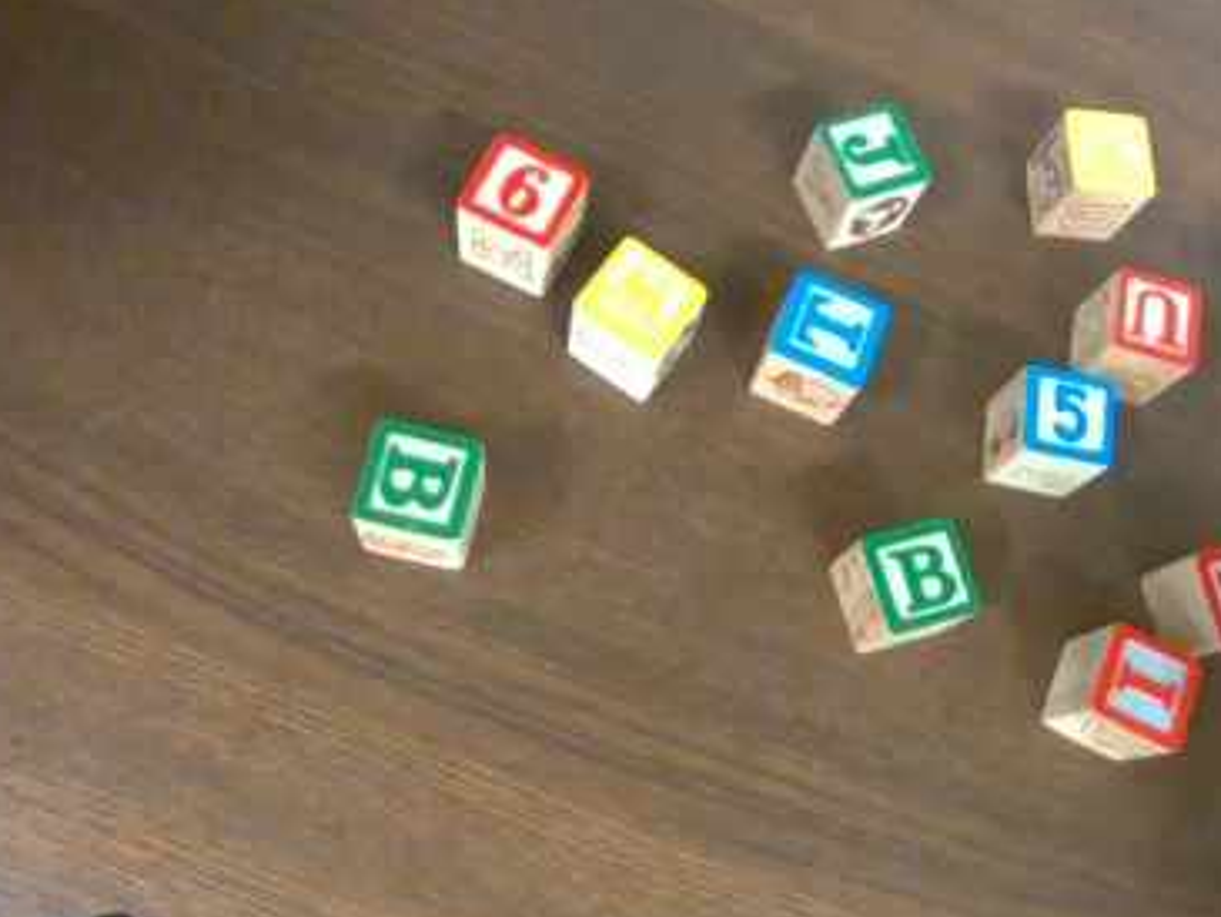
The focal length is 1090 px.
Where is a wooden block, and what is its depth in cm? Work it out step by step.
Position in the image: (419, 490)
Endpoints: (361, 480), (479, 508)
Apparent span = sqrt((479 - 361)^2 + (508 - 480)^2) = 121 px
Actual span ≈ 3.3 cm
Depth = focal length * actual span / apparent span = 1090 * 3.3 / 121 = 29.7 cm
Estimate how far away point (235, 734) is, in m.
0.303
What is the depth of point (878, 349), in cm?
36.9
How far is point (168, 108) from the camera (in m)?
0.345
